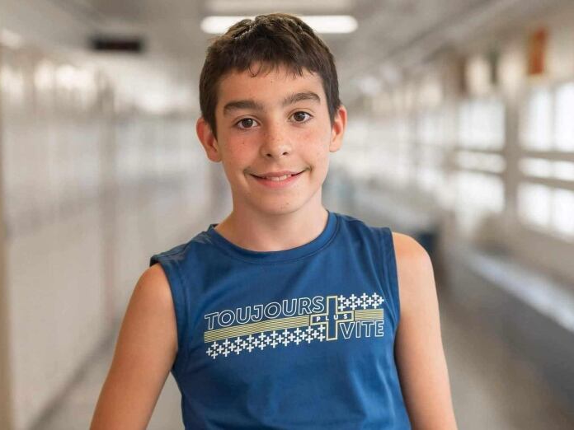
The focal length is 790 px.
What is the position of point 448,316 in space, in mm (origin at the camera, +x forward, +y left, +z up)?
(9090, -1867, -1179)

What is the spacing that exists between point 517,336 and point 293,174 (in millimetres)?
6793

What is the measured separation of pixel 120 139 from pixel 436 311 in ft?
24.1

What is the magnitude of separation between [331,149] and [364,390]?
0.46 m

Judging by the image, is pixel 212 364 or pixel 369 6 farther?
pixel 369 6

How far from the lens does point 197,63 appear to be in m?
16.0

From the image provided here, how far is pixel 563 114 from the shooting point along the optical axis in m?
8.03

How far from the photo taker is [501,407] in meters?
5.83

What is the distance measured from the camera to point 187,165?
56.2 feet

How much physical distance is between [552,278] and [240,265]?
24.5ft

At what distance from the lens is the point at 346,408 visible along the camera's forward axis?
1.31 metres

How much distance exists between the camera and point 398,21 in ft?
36.0

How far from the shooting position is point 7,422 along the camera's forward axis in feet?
15.1

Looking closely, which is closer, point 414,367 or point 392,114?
point 414,367

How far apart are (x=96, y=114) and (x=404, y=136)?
43.1 ft

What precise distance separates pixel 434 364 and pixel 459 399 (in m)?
4.78

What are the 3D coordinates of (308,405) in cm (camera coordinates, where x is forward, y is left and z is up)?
(131, -4, -32)

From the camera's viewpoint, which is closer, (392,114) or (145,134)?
(145,134)

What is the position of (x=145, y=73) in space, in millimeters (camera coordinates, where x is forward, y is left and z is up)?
(16694, 3005, 3005)

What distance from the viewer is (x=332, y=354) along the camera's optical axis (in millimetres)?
1333

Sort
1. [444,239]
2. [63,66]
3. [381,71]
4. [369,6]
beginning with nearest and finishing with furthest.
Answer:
[63,66]
[369,6]
[444,239]
[381,71]

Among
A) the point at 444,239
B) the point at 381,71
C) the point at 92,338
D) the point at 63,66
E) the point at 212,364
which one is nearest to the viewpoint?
the point at 212,364

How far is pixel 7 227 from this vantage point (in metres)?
4.38
